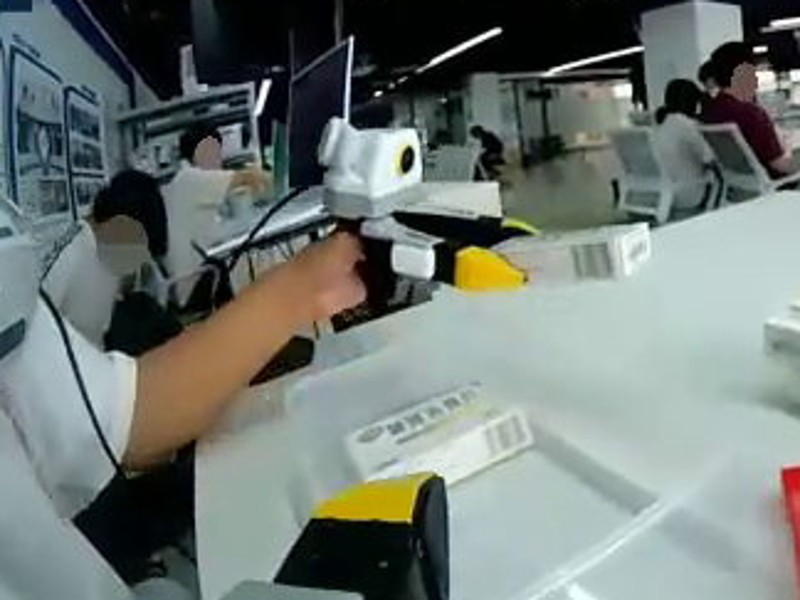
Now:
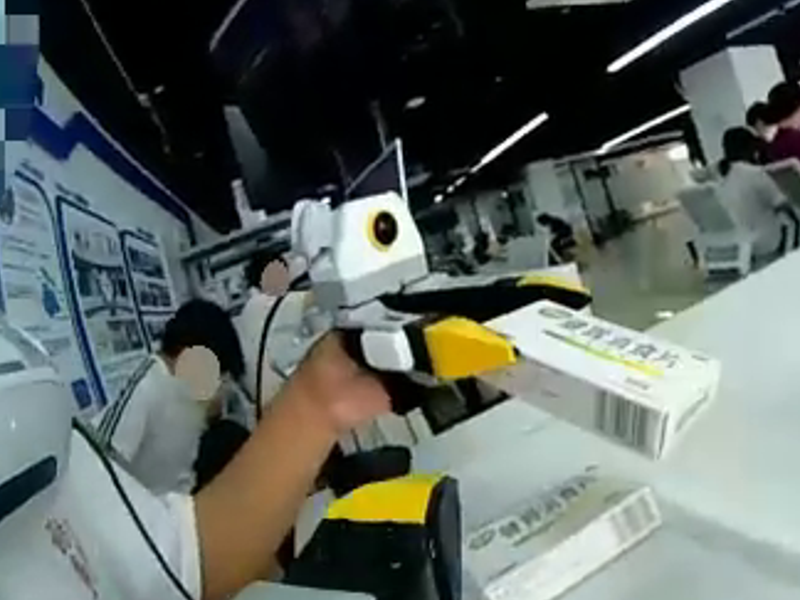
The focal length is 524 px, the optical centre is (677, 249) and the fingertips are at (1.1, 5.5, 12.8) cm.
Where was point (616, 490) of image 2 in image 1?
[495, 406]
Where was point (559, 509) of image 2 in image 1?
[441, 416]
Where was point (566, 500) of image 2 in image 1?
[449, 408]
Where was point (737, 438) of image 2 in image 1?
[607, 377]
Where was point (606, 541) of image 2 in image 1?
[479, 452]
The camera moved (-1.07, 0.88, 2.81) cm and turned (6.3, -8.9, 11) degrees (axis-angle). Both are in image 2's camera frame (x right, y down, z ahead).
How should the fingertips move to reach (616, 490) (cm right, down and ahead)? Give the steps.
In image 1: (495, 406)
Lens distortion: too large to triangulate
Estimated depth ~ 28.6 cm
Right of the camera ~ -3.6 cm
Down from the camera ~ 14.3 cm
Offset = (right, down, depth) - fingertips = (-3.6, 14.3, 28.6) - (1.1, 5.5, 12.8) = (-4.7, 8.8, 15.8) cm
Between the fingers? no
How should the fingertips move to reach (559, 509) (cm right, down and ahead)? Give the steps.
In image 1: (441, 416)
Lens distortion: too large to triangulate
Estimated depth ~ 28.2 cm
Right of the camera ~ -7.1 cm
Down from the camera ~ 15.7 cm
Offset = (right, down, depth) - fingertips = (-7.1, 15.7, 28.2) - (1.1, 5.5, 12.8) = (-8.2, 10.2, 15.4) cm
Between the fingers? no
